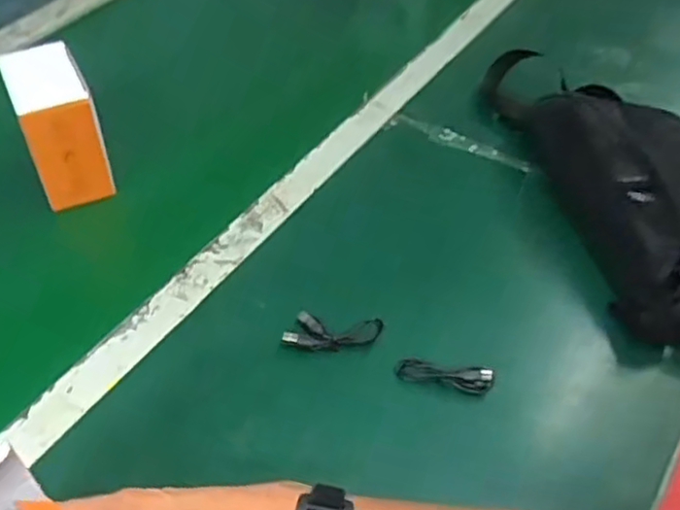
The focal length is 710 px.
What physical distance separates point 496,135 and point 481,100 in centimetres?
6.0

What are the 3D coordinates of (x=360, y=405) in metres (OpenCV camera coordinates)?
(0.017, 0.119, 0.549)

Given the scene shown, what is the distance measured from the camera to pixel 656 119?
676mm

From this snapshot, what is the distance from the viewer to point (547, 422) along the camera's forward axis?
0.545 m

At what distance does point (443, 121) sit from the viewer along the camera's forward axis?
0.776 metres

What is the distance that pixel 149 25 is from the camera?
99.2 centimetres

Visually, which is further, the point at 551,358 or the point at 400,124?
the point at 400,124

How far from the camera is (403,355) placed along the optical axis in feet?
1.867

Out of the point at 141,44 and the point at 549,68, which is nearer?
the point at 549,68

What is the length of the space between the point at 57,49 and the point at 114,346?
29.1cm

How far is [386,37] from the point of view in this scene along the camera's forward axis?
1058mm

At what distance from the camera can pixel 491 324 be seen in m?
0.607

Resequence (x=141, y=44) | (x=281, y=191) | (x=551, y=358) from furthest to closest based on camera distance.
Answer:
(x=141, y=44) → (x=281, y=191) → (x=551, y=358)

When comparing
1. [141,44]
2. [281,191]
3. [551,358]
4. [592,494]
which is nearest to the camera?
[592,494]

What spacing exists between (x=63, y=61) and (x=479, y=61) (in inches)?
17.30

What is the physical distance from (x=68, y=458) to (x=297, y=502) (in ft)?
0.568

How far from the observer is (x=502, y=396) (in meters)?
0.560

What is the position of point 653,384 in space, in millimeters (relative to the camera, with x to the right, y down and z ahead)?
(252, 104, 563)

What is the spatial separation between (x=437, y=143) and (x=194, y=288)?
0.997ft

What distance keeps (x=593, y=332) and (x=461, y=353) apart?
4.57 inches

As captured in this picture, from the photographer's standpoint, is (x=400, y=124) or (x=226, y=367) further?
(x=400, y=124)

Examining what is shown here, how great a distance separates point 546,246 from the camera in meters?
0.656

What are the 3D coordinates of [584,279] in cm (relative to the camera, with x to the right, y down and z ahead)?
(21.6, 2.3, 63.0)
